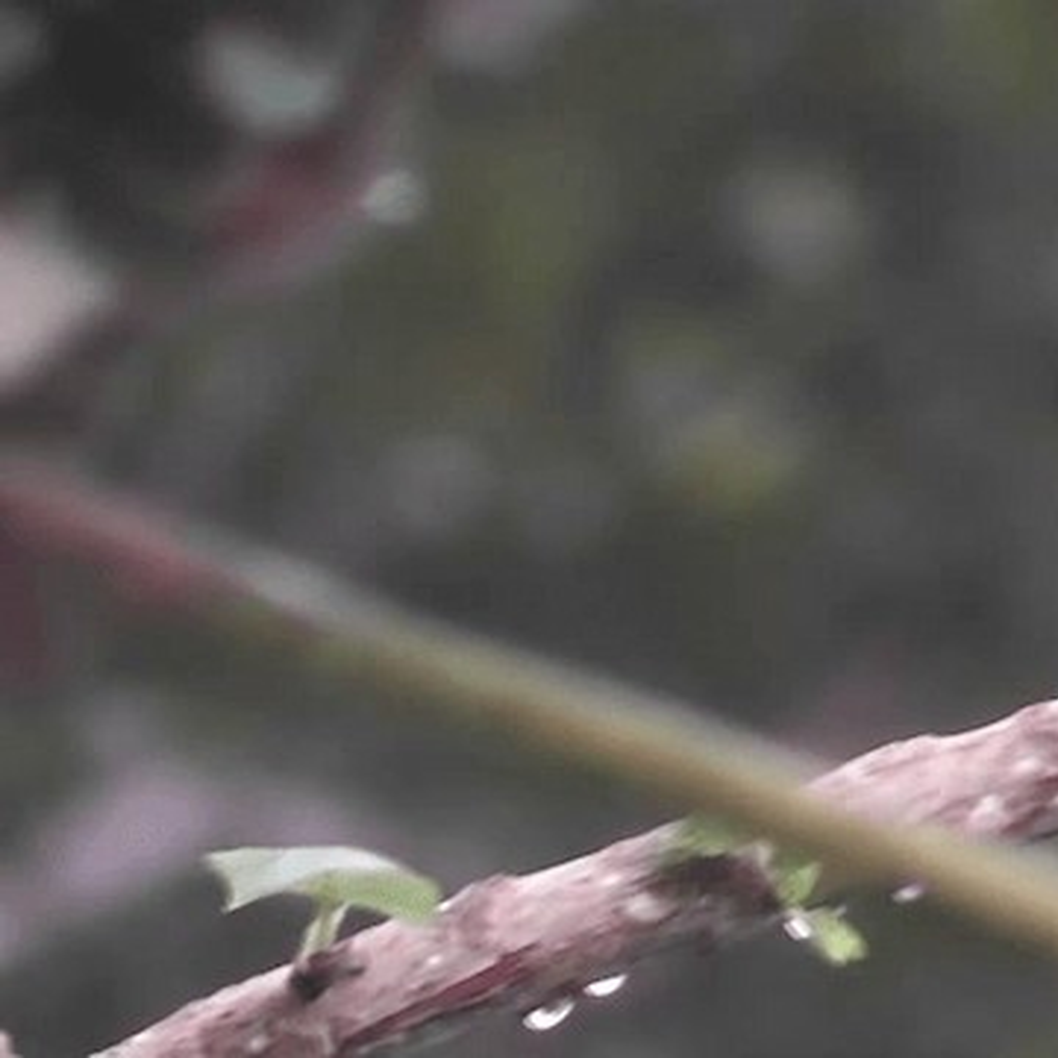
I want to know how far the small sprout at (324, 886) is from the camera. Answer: Around 38.6 cm.
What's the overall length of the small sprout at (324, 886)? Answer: Around 1.6 cm.
